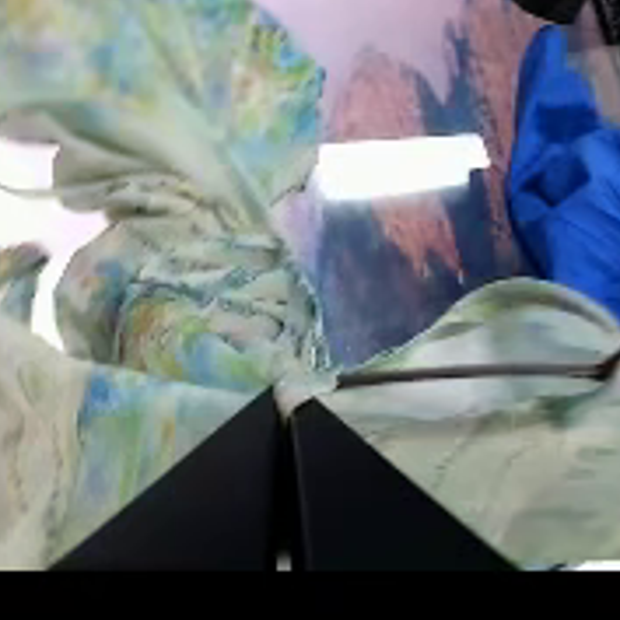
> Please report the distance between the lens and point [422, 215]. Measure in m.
0.790 m
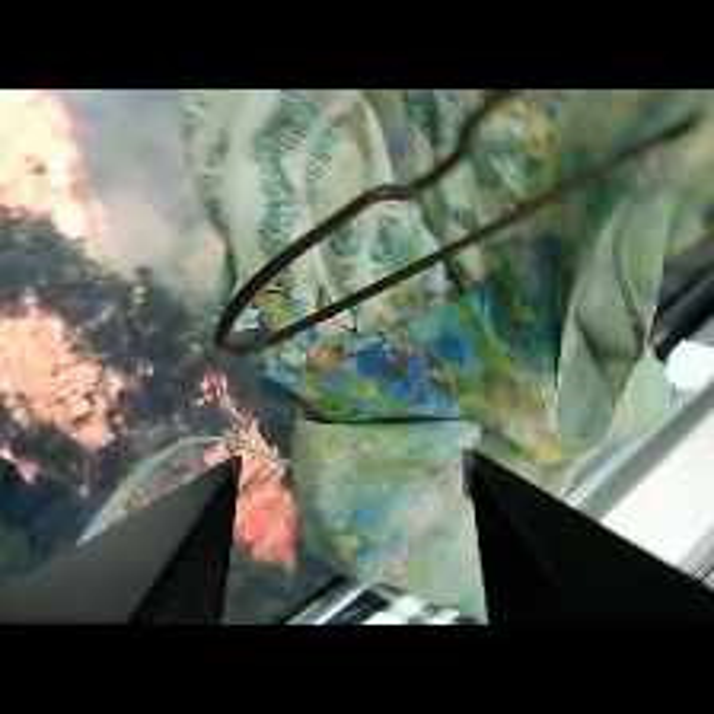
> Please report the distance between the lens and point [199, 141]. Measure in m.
0.337 m
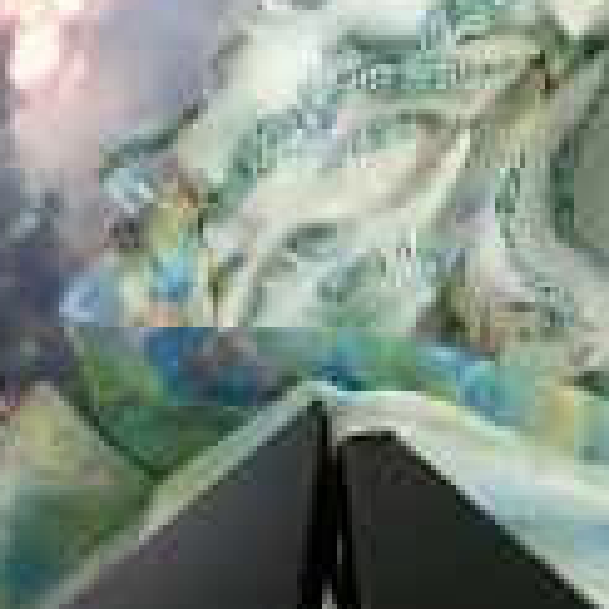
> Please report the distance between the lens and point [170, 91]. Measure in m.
0.323 m
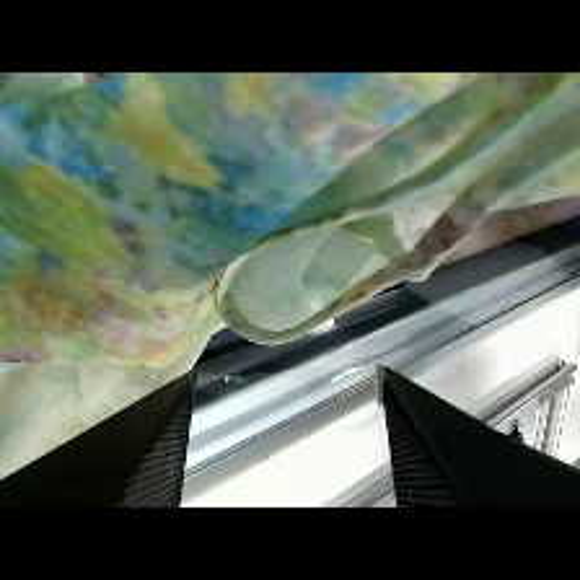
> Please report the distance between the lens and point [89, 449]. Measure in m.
0.086 m
